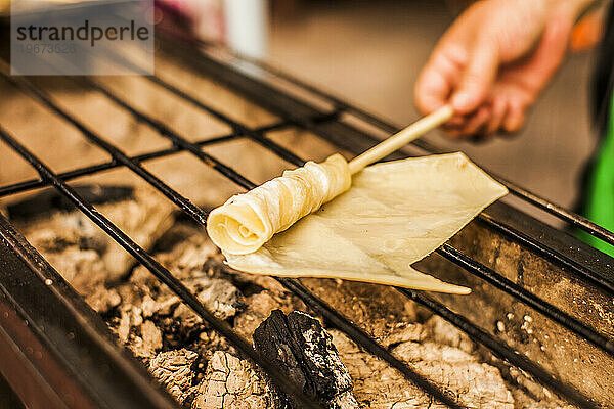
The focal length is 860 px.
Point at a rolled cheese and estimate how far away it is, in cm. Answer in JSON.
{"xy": [276, 205], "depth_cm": 49.7}
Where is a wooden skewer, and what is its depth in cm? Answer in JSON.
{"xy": [401, 138], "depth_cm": 60.2}
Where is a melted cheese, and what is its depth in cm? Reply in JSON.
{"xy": [380, 225], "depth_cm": 53.8}
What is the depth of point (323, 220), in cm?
54.0
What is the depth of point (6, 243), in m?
0.492
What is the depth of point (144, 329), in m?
0.526
